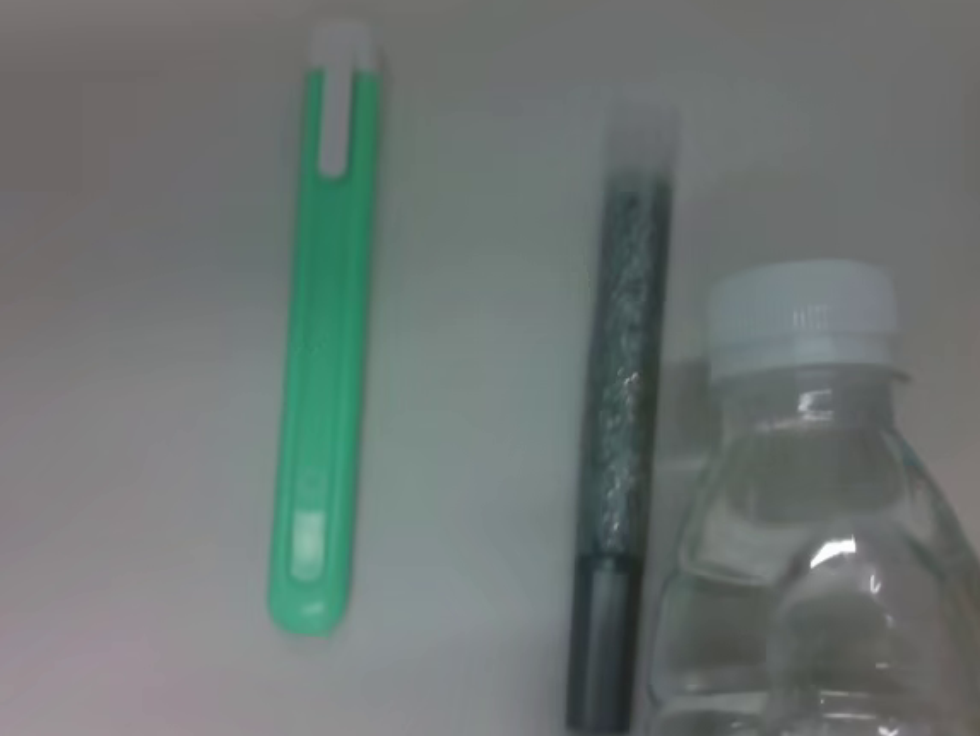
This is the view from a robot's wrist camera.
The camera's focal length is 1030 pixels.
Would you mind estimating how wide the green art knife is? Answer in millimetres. around 17 mm
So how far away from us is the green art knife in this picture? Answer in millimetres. around 216 mm
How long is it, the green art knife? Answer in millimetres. around 133 mm
